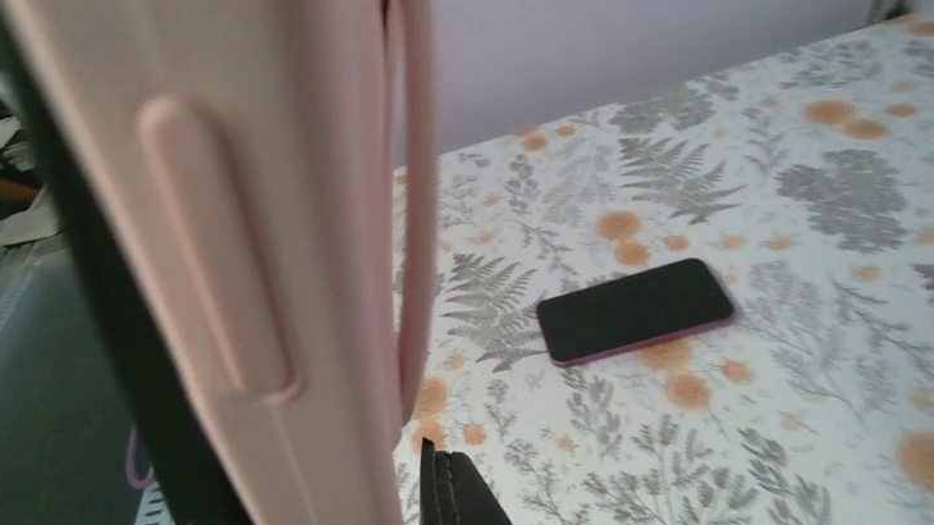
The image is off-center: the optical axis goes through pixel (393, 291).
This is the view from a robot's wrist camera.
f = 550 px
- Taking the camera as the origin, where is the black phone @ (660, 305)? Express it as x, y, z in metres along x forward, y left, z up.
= [0.453, -0.221, -0.011]
